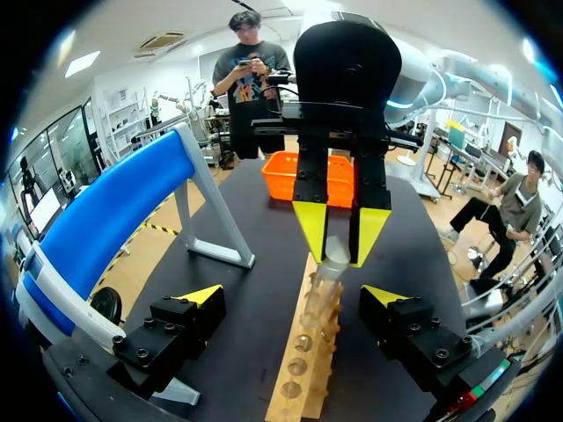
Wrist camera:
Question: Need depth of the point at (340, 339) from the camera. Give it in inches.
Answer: Roughly 9.7 inches from the viewpoint.

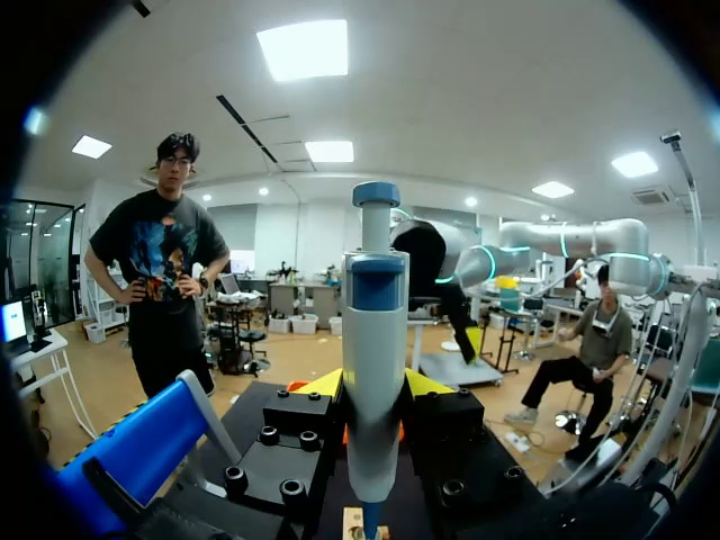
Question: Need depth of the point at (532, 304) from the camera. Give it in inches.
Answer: Roughly 111.9 inches from the viewpoint.

